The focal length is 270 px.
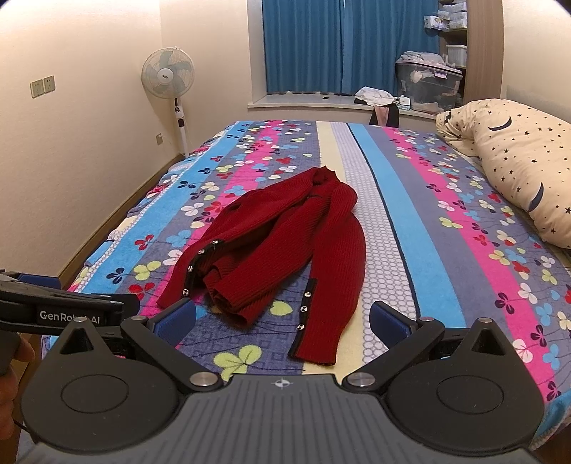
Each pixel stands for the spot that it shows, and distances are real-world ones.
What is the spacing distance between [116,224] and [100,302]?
5.994ft

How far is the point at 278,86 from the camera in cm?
251.3

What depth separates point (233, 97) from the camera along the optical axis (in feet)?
6.660

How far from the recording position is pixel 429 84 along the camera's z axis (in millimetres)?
1766

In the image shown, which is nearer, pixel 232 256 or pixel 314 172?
pixel 232 256

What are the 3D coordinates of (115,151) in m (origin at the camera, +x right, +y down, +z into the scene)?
(-1.176, -0.610, 1.535)

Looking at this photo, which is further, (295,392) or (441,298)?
(441,298)

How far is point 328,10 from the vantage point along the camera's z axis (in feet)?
6.346

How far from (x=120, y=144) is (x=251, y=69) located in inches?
47.81

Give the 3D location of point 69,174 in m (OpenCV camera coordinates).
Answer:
(-1.239, -0.375, 1.151)

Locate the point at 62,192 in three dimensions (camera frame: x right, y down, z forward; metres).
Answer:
(-1.255, -0.266, 1.121)

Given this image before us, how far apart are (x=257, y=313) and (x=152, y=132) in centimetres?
208.4

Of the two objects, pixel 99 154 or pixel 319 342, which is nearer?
pixel 319 342

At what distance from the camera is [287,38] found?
7.118ft

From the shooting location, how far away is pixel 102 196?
1464 mm

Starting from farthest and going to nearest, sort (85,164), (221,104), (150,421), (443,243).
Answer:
1. (221,104)
2. (85,164)
3. (443,243)
4. (150,421)

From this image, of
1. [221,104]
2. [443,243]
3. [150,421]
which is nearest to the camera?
[150,421]

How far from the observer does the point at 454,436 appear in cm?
3.3

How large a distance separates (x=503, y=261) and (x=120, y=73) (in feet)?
7.607

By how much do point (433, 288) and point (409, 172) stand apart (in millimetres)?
671

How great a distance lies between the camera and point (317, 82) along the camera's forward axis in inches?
95.35

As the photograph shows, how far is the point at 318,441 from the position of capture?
0.127 ft

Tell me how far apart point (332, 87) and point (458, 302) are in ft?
8.539
